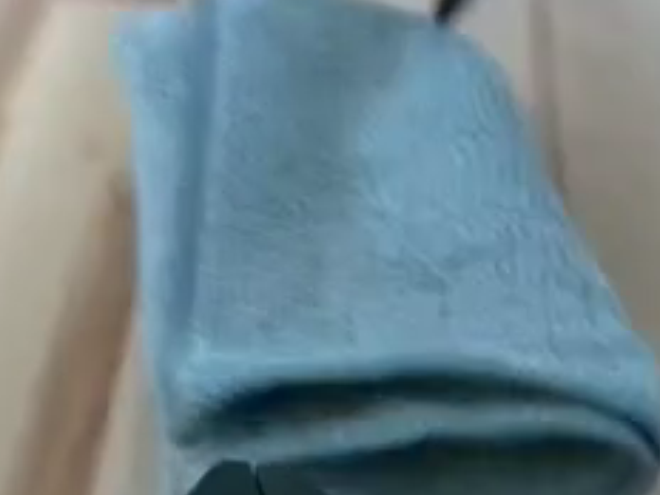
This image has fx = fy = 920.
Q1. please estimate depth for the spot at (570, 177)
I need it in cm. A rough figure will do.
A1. 23

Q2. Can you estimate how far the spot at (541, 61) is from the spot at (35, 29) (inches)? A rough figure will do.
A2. 5

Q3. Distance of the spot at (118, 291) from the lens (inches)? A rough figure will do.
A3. 8

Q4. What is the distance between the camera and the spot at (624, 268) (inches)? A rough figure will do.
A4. 9

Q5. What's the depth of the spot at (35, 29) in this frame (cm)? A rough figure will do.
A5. 25

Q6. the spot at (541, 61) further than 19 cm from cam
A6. Yes.

